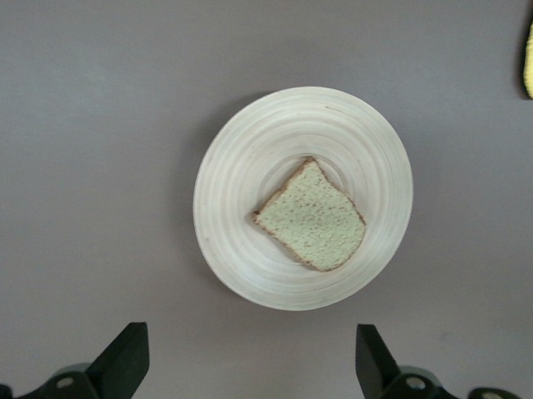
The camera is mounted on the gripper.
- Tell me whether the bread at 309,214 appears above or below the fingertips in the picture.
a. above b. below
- a
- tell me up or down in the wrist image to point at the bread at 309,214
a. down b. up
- b
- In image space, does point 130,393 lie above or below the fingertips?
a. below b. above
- a
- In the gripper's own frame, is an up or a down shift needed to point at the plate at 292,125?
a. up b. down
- a
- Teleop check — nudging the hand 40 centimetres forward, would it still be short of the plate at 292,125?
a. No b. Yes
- a
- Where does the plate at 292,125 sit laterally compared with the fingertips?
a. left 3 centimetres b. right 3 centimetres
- b
